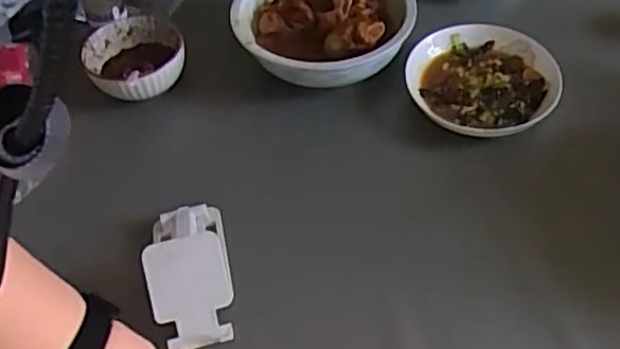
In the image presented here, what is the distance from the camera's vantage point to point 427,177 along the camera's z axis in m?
0.737

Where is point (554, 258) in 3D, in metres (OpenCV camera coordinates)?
(0.266, 0.090, 0.695)

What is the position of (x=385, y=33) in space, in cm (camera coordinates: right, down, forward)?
(9.0, -16.6, 75.4)

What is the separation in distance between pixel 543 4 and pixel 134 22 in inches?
21.89

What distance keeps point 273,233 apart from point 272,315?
0.089 m

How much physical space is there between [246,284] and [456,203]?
255 millimetres

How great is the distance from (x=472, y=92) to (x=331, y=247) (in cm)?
24.6

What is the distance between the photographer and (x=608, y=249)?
2.217 feet

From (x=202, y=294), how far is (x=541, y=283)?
35.1cm

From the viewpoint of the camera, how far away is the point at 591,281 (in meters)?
0.676

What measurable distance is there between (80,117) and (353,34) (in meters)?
0.332

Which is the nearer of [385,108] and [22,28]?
[385,108]

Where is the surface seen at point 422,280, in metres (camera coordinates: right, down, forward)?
(0.128, 0.117, 0.738)

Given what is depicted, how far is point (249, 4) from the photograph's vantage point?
81.3 cm

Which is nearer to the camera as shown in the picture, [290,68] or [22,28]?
[290,68]

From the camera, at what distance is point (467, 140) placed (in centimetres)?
73.3

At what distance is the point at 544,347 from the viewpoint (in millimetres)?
672

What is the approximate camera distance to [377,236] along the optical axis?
75.5 cm

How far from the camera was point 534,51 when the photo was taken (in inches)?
31.06

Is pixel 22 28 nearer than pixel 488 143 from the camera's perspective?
No

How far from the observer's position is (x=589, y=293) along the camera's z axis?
0.674 metres
